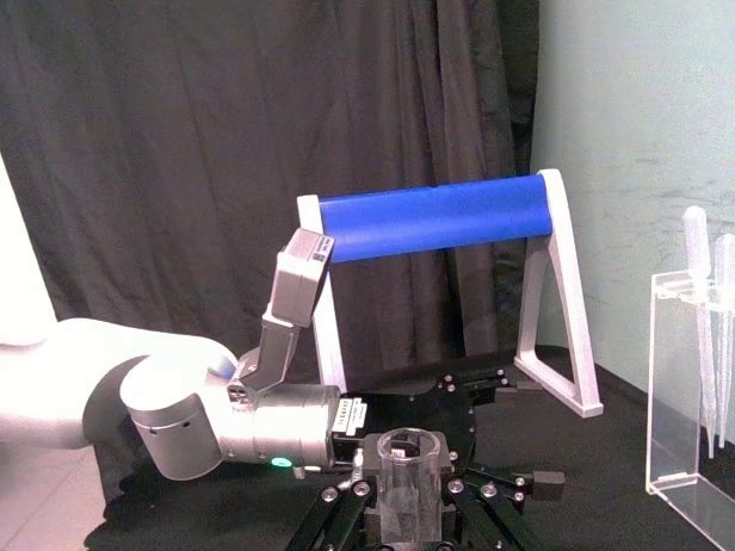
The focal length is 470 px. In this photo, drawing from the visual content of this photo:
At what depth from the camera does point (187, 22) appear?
110.4 centimetres

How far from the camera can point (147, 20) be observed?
1.11 meters

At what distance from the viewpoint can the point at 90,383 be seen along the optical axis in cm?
34.7

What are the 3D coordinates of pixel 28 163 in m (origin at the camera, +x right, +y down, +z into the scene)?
(-0.846, -0.278, 1.182)

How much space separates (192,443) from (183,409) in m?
0.03

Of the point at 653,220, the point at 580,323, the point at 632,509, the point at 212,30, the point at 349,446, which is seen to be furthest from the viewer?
the point at 212,30

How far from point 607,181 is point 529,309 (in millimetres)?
530

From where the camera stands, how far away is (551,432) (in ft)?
1.65

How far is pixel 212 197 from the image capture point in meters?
1.17

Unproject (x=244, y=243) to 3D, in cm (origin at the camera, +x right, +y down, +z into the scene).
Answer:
(-30.8, -7.9, 118.0)

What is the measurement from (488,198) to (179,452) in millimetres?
390

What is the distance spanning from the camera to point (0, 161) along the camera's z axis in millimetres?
1165

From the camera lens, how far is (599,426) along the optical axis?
499 mm

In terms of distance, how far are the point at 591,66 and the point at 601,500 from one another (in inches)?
36.04

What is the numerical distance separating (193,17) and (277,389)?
3.549 ft

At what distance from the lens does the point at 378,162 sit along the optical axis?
1096mm

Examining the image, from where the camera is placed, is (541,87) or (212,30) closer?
(212,30)

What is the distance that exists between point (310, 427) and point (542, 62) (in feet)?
3.80

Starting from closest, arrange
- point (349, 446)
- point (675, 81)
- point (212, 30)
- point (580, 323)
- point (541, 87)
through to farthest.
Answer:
point (349, 446) < point (580, 323) < point (675, 81) < point (212, 30) < point (541, 87)

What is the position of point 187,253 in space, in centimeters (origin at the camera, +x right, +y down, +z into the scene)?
(-45.3, -5.6, 119.3)

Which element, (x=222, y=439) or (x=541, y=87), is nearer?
(x=222, y=439)

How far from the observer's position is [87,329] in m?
0.39

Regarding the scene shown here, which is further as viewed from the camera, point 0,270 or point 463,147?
point 0,270
